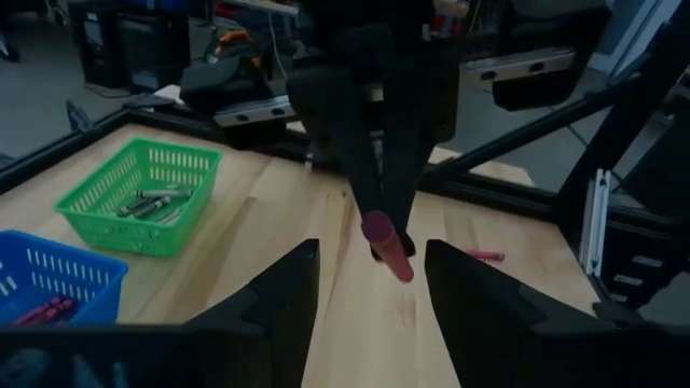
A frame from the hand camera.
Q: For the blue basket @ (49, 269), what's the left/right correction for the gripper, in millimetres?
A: left 261
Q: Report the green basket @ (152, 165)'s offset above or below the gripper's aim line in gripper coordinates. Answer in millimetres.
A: down 59
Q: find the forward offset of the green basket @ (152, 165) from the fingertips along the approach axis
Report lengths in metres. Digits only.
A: 0.336
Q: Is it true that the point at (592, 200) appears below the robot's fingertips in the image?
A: no
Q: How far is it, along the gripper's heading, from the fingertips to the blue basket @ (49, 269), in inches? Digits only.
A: 6.1
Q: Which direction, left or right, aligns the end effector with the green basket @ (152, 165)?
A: left
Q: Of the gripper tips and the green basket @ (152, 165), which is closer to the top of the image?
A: the green basket @ (152, 165)
